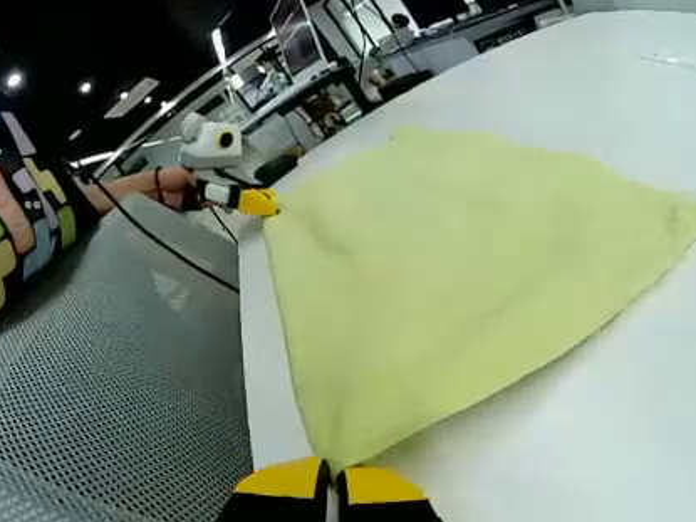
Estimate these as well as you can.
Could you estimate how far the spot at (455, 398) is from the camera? 12 cm
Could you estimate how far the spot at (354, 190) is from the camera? 35 cm
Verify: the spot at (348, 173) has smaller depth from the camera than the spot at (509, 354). no
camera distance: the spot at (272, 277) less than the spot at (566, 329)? no
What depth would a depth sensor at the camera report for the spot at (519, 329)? 13 cm
